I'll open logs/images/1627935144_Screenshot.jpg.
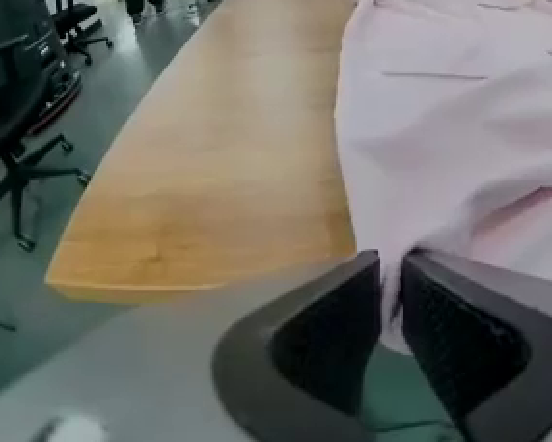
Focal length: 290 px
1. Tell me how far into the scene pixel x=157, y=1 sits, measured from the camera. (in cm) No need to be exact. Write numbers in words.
Two hundred ninety-one centimetres
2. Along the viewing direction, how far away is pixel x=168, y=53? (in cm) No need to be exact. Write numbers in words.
Two hundred twenty-seven centimetres
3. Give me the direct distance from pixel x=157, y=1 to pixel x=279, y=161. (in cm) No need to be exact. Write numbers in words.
Three hundred ninety-three centimetres
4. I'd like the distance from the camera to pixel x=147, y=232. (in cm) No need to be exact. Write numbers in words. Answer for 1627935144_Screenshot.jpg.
Nineteen centimetres
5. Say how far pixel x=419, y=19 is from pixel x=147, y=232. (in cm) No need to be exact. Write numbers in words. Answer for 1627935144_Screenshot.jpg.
Forty-three centimetres
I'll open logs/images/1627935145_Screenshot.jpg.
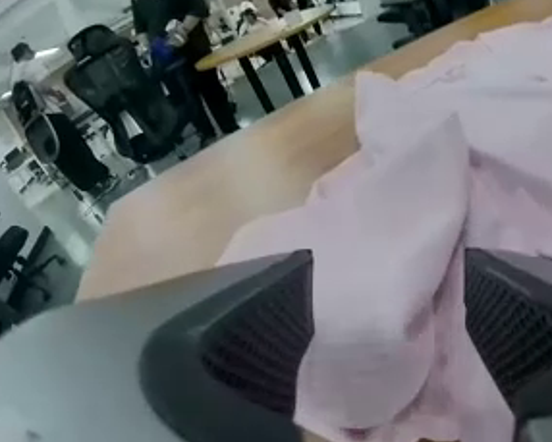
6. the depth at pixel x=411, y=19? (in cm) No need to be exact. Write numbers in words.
One hundred three centimetres
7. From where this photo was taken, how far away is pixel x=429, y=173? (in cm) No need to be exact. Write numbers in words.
Fifteen centimetres
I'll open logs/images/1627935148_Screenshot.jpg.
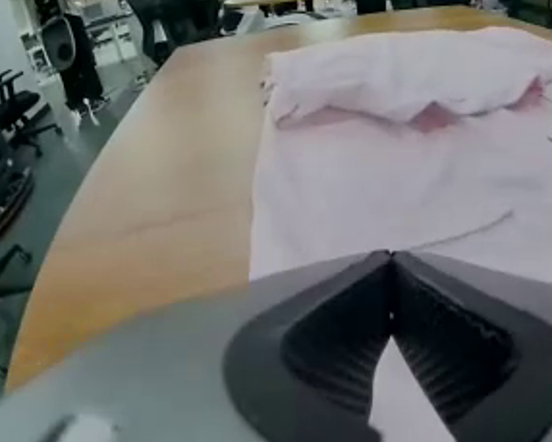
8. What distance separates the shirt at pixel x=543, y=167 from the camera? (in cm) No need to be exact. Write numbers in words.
Eighteen centimetres
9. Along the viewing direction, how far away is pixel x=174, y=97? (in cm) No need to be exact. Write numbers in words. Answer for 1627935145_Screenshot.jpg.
One hundred eighty-two centimetres
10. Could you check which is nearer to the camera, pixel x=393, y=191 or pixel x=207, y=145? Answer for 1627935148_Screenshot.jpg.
Pixel x=393, y=191
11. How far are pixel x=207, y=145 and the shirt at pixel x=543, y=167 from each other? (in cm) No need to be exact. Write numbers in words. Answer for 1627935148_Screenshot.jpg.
Thirty-seven centimetres
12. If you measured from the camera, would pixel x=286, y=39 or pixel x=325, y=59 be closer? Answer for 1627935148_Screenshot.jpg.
Pixel x=325, y=59
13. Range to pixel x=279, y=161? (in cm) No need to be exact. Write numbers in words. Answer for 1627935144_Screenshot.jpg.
Twenty-one centimetres
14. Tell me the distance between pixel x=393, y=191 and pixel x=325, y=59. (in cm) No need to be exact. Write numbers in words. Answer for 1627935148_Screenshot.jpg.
Twenty-six centimetres
